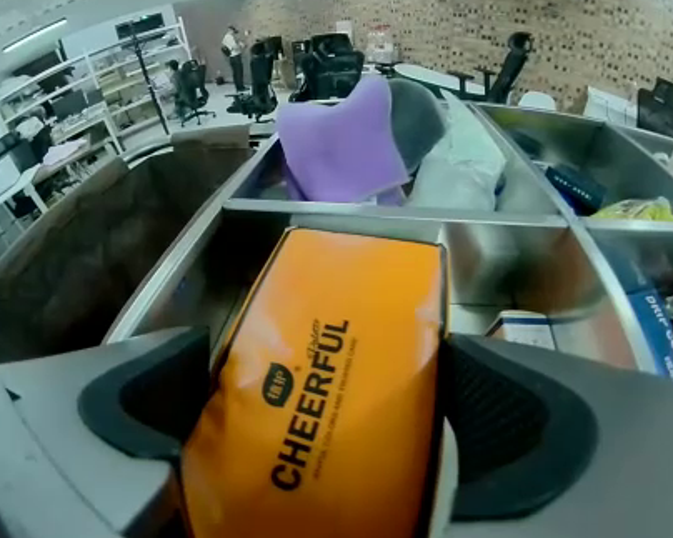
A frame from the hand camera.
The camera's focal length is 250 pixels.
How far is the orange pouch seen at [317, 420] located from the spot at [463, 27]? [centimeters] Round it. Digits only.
373
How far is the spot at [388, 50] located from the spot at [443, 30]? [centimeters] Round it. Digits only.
77
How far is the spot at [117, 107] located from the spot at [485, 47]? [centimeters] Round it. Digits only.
593
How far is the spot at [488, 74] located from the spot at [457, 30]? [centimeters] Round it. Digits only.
98
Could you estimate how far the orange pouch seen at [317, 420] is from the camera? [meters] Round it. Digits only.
0.09
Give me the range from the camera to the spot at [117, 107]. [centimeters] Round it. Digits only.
300
